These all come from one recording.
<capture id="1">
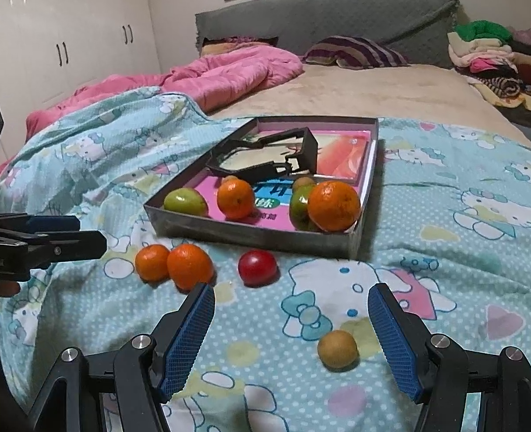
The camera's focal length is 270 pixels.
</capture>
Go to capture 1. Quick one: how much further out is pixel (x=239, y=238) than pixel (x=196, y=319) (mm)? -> 141
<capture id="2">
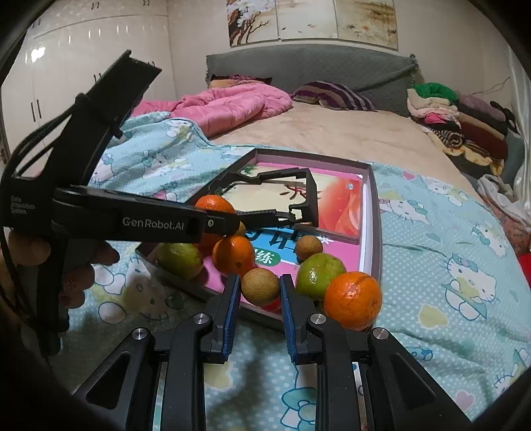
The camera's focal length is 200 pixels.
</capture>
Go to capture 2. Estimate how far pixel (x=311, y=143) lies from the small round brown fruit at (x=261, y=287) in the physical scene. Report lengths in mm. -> 492
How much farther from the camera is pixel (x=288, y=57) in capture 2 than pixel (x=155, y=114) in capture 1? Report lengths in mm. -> 876
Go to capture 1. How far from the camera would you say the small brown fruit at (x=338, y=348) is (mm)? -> 139
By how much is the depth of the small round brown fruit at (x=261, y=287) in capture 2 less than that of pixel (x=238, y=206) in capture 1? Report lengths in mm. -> 149
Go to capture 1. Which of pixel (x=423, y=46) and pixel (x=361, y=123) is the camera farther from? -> pixel (x=423, y=46)
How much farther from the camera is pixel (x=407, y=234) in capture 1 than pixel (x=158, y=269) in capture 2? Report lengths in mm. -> 41
